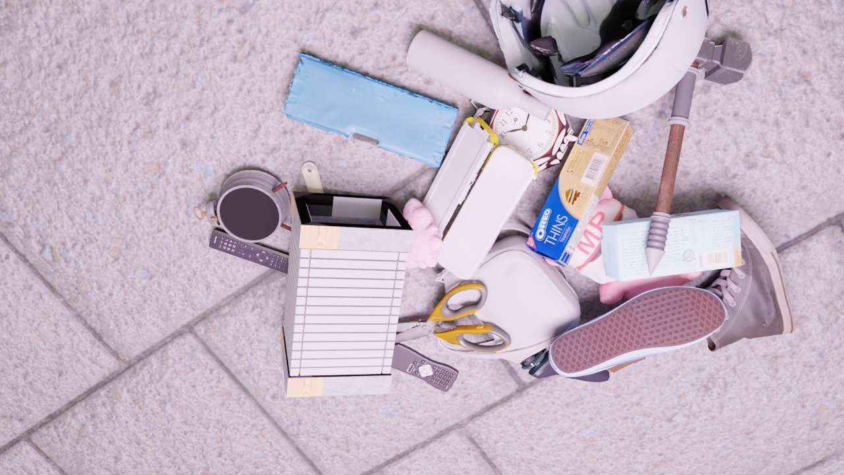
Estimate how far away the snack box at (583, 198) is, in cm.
81.4
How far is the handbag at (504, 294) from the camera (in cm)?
92.2
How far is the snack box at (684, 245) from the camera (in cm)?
80.0
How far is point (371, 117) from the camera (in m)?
0.81
